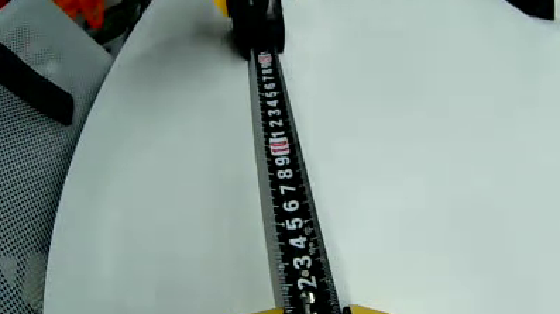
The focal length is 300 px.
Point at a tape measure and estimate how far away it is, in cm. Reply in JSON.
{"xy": [311, 306], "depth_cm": 11.6}
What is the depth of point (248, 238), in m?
0.154
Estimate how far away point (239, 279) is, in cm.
14.1
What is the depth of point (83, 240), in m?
0.153
